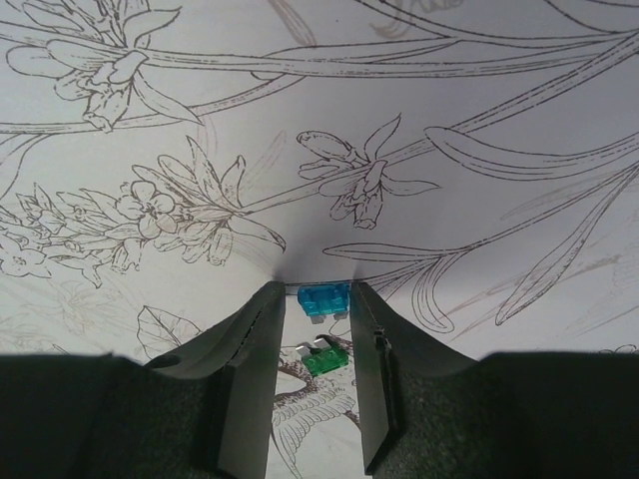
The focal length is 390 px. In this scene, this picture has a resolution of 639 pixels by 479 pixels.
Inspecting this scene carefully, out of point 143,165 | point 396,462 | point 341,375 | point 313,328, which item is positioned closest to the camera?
point 396,462

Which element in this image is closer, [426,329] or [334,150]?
[334,150]

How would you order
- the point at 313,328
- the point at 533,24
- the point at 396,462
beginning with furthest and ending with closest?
the point at 313,328 > the point at 533,24 > the point at 396,462

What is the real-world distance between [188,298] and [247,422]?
88 mm

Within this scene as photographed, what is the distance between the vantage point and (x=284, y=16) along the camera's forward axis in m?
0.095

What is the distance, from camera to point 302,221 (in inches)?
5.20

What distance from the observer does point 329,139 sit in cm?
11.5

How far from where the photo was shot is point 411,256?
14.2 cm

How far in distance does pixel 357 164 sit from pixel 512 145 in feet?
0.152

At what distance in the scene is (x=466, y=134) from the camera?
11.4 cm

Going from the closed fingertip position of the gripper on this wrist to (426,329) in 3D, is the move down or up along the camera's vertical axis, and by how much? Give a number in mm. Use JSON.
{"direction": "down", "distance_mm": 20}

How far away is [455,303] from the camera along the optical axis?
158 mm

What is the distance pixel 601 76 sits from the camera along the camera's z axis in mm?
105

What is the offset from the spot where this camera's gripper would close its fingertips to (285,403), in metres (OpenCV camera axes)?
(-0.014, 0.065, 0.052)

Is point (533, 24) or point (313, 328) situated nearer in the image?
point (533, 24)

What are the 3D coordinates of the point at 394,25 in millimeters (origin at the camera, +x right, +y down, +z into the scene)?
(18, -54, 97)

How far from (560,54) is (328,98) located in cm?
6.1

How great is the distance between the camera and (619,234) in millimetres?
137

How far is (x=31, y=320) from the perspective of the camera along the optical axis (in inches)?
6.32

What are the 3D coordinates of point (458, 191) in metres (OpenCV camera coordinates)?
(0.044, -0.016, 0.126)

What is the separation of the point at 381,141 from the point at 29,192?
0.367 ft

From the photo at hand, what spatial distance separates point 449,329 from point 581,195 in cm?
7.3

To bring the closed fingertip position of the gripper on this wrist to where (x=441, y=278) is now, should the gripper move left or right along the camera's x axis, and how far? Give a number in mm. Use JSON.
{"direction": "right", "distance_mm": 51}

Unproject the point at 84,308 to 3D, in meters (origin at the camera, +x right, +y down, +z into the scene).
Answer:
(-0.096, 0.027, 0.157)

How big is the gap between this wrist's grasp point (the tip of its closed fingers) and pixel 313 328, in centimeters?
2.5

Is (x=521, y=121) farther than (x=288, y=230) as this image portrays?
No
